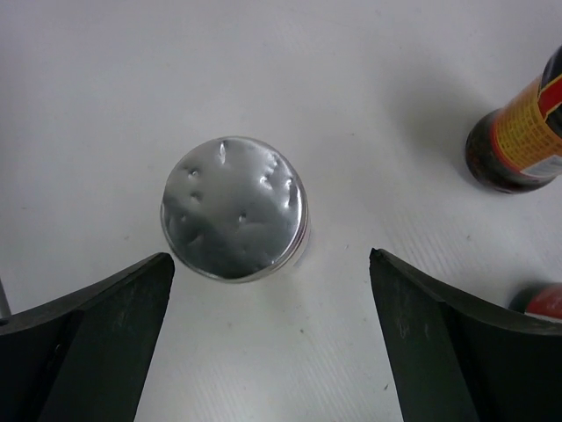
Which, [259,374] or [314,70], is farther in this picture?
[314,70]

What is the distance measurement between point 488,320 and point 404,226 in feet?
0.67

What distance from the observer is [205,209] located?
134mm

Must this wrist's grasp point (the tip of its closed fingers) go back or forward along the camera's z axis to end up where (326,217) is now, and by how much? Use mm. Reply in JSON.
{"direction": "forward", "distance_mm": 128}

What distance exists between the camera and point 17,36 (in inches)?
13.16

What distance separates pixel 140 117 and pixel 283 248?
239mm

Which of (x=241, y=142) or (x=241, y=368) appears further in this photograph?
(x=241, y=368)

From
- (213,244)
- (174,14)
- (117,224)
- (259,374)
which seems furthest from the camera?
(174,14)

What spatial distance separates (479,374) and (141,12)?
381mm

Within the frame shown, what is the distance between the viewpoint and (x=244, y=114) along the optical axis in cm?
29.8

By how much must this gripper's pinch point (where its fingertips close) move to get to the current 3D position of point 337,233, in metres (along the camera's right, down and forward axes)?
(0.048, -0.004, 0.125)

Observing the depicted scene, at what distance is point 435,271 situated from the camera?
262mm

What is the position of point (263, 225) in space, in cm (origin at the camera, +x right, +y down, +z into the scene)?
(-0.7, 0.4, 13.1)

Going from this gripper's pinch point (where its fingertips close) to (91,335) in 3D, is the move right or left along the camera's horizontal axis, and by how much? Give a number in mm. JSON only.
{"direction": "left", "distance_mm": 44}

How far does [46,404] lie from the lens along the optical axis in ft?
0.24

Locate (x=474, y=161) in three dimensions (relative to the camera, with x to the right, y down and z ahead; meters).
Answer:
(0.145, -0.039, 0.261)

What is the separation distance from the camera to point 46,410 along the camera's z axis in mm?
72

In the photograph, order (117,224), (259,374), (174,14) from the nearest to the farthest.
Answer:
1. (259,374)
2. (117,224)
3. (174,14)

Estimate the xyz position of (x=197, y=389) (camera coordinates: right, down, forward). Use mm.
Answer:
(-66, 135, 265)

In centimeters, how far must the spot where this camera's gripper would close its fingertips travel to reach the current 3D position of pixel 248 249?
2.1

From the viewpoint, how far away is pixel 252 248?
13.0cm

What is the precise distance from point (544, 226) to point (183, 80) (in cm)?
32.0

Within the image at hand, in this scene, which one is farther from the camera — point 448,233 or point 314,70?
point 314,70

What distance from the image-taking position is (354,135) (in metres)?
0.29

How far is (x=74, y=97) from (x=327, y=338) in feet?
1.01

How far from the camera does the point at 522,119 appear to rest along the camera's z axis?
0.20 meters

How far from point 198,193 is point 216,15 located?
0.25 metres
